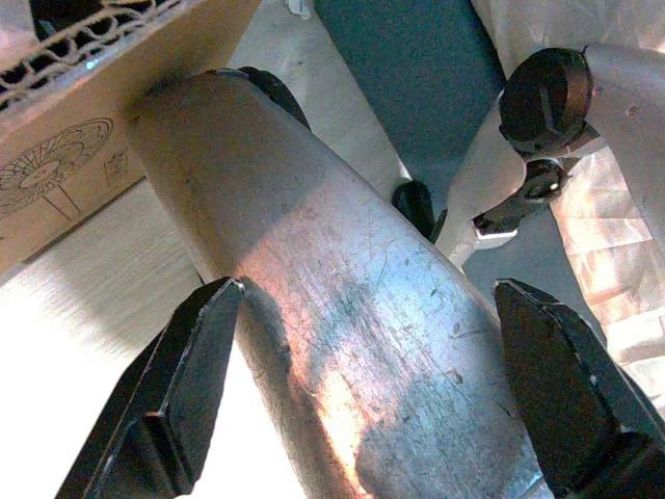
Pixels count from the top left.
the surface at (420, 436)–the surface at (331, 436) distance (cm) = 2
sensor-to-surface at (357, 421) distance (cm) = 10
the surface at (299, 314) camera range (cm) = 11
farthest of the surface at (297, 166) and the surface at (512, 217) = surface at (512, 217)
